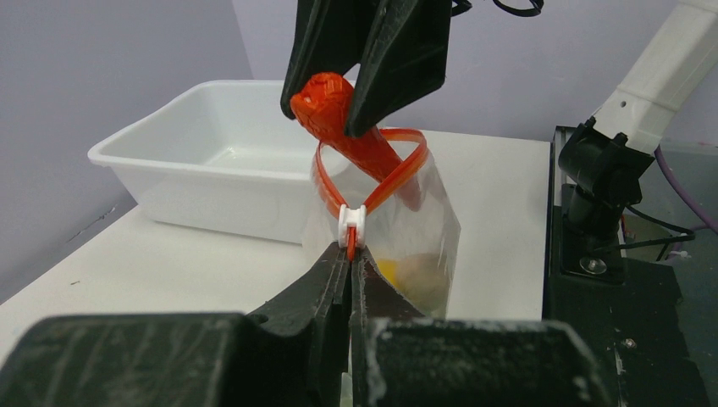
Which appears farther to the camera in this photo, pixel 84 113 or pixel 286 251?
pixel 84 113

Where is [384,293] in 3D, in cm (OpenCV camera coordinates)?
(0.5, 2.2, 9.3)

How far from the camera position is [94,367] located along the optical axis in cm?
3.1

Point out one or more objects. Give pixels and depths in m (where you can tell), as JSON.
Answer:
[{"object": "orange-red cone", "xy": [339, 127], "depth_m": 0.198}, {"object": "red-orange zipper", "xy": [398, 174]}, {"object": "white slider", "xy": [350, 222], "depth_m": 0.132}]

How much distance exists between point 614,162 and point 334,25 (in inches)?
14.83

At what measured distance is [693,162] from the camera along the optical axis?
619 mm

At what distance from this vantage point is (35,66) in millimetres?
547

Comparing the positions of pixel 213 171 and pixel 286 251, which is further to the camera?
pixel 286 251

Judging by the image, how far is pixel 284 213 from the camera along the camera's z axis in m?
0.495

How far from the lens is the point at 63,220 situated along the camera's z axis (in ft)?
2.012

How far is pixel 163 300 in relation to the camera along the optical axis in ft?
1.611

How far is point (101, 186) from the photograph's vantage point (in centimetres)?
66.1

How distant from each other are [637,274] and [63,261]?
2.692ft

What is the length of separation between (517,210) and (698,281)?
0.226 m

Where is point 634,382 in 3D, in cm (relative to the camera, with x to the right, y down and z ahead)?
(26.1, 16.8, 35.0)

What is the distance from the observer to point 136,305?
489 millimetres

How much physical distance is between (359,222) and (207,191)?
1.417 feet
